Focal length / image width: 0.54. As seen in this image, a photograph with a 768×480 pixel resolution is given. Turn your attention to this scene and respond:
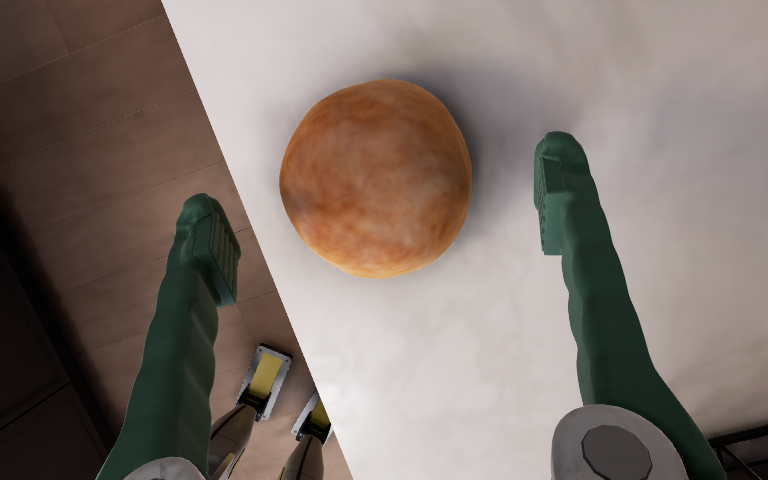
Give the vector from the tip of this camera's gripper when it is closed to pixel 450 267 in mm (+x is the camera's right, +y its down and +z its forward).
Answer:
(37, 32, 47)

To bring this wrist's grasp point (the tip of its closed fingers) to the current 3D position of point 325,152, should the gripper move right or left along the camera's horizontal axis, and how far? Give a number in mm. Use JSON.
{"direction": "left", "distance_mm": 20}

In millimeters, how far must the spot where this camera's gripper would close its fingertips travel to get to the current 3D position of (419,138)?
30

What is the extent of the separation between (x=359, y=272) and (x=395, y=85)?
0.266 feet

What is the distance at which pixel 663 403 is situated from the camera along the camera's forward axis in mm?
72

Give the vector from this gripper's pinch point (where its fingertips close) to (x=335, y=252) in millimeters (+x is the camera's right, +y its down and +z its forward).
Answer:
(-18, 23, 2)

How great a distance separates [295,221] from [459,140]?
0.078 m

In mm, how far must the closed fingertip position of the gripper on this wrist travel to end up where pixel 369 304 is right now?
75

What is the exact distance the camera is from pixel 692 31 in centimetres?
19.3

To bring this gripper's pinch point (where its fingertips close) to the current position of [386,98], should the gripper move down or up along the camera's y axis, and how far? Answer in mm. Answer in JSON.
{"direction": "up", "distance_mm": 39}

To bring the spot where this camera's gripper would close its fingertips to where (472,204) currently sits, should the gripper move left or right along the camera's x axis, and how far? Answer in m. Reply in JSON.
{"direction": "right", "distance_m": 0.047}

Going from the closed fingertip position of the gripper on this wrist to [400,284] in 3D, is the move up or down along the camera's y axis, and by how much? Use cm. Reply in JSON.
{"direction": "down", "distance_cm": 4.1}

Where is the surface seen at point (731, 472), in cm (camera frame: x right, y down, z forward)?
(19.3, 12.9, 23.7)

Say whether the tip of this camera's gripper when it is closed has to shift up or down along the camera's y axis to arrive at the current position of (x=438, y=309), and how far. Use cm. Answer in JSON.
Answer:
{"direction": "down", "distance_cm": 5.4}

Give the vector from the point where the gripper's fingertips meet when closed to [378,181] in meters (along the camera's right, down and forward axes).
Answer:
(0.000, -0.005, -0.014)

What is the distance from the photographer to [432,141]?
0.165 meters

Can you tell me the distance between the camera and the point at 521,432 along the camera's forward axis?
23.9 centimetres

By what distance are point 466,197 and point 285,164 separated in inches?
3.02

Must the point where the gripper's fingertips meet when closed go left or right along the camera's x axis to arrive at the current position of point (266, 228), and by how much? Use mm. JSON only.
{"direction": "left", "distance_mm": 59}

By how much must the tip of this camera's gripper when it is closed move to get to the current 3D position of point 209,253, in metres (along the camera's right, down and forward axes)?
(-0.056, 0.022, -0.033)
